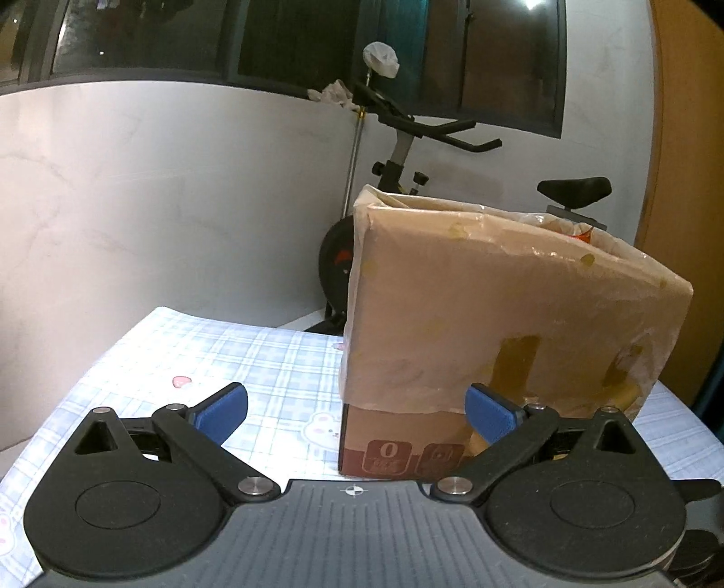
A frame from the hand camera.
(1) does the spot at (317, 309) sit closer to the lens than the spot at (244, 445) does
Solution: no
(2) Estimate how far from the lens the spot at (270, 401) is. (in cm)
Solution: 39.5 centimetres
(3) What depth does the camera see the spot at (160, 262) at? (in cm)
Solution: 90.3 centimetres
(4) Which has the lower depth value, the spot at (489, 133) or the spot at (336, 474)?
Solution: the spot at (336, 474)
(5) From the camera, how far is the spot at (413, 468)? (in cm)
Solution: 27.7 centimetres
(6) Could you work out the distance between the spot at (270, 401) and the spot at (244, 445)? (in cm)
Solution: 7.8 centimetres
